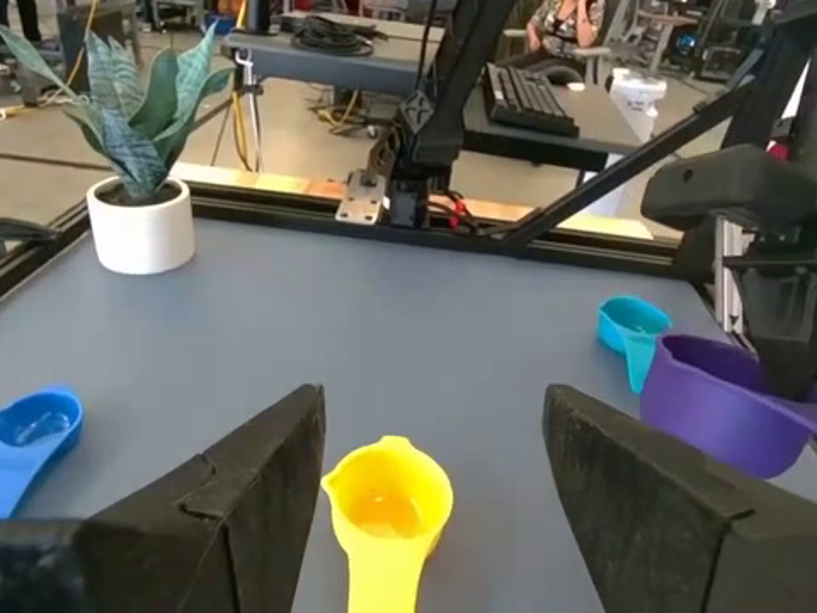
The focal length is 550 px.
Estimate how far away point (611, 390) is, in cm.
48.1
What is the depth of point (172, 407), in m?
0.414
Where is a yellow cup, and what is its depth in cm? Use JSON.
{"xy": [385, 496], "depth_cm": 35.0}
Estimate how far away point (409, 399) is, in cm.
44.8
